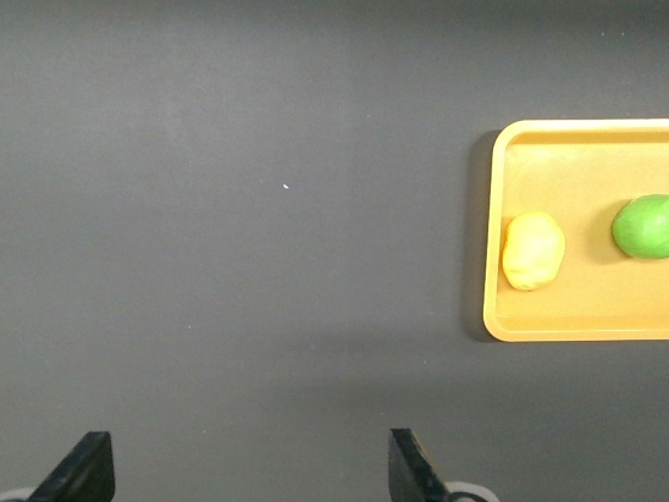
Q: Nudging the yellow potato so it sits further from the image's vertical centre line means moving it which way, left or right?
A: right
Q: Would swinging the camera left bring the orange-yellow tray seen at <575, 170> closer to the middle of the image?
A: no
